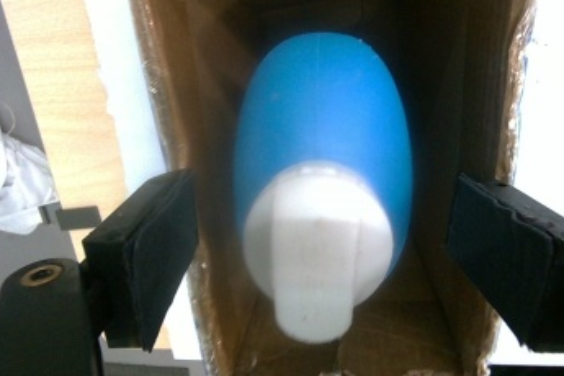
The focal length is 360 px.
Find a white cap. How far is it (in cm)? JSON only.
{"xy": [317, 246], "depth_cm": 7.1}
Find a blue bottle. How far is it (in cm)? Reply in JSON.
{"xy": [321, 147], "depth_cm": 8.6}
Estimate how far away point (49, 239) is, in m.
1.122
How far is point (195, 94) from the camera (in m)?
0.123
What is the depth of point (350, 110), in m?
0.092
